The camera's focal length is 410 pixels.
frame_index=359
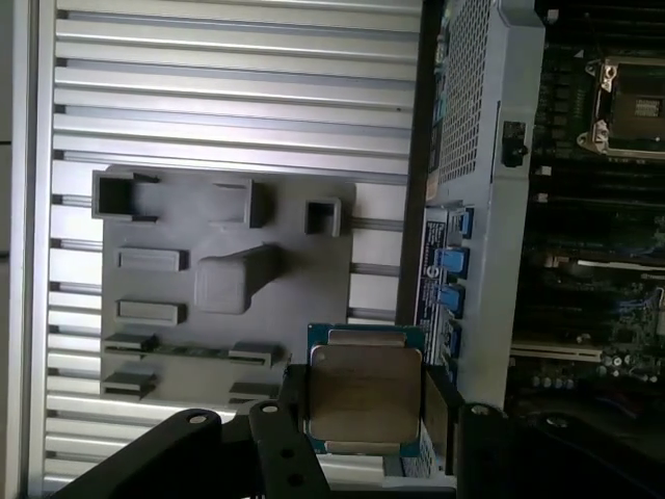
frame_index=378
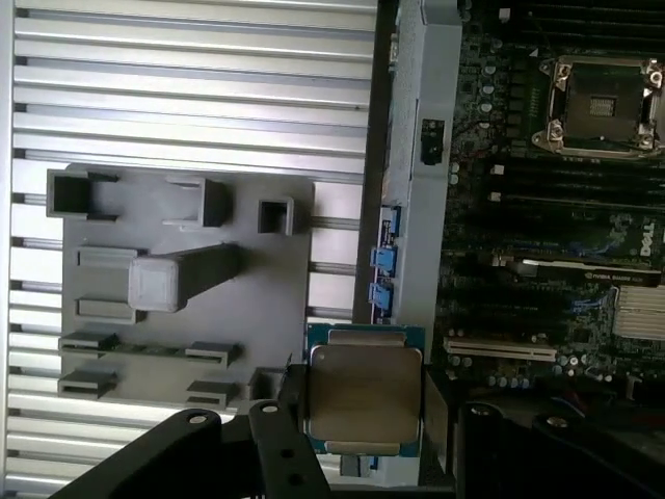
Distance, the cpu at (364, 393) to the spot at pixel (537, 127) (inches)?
10.6 in
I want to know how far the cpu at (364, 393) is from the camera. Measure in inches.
6.2 in
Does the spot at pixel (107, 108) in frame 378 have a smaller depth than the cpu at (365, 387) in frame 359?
no
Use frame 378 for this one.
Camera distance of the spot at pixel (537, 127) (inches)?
12.7 in
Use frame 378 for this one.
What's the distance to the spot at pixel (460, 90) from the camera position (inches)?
12.7 in
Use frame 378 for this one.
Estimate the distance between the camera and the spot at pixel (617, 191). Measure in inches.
12.7 in
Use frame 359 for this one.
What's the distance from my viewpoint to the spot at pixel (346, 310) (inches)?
14.1 in
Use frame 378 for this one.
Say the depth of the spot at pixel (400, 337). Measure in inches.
6.3 in
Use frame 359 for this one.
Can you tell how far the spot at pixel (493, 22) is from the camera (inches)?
7.6 in
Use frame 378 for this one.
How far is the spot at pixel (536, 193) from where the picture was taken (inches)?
12.7 in
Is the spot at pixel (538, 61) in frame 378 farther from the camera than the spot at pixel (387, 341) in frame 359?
yes
